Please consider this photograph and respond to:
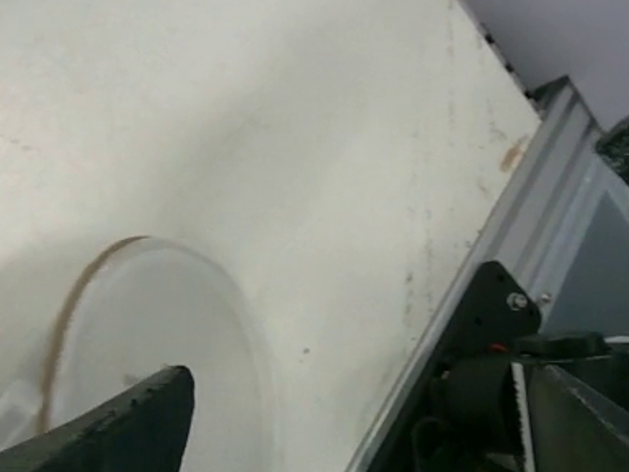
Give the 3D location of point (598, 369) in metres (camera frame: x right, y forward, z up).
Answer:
(0.137, 0.290, -0.065)

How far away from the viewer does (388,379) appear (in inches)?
15.48

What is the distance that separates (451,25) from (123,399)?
42.2 cm

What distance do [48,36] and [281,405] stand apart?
21.6 centimetres

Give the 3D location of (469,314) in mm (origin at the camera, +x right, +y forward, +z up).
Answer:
(106, 423, -53)

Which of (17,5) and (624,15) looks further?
(624,15)

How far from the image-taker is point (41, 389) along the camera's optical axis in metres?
0.29

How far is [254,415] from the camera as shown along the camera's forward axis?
34.4 centimetres

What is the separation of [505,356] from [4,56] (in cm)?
28.9

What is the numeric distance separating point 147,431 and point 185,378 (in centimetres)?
2.5

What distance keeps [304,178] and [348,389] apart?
0.13m

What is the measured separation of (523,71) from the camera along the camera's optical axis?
0.55 meters

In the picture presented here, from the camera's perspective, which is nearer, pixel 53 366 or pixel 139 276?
pixel 53 366

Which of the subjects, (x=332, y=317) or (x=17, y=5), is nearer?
(x=17, y=5)

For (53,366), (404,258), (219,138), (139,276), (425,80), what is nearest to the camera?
(53,366)

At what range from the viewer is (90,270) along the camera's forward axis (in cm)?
31.3

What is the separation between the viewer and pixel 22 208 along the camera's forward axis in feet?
0.99

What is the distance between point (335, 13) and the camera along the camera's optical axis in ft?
1.36

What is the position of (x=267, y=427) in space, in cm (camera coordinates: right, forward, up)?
(-2.5, 34.6, -10.3)

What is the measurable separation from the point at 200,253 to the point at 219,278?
0.054 ft

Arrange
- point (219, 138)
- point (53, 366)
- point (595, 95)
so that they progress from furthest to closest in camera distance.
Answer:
point (595, 95)
point (219, 138)
point (53, 366)

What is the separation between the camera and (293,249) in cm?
37.2

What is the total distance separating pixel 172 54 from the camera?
35.3 cm
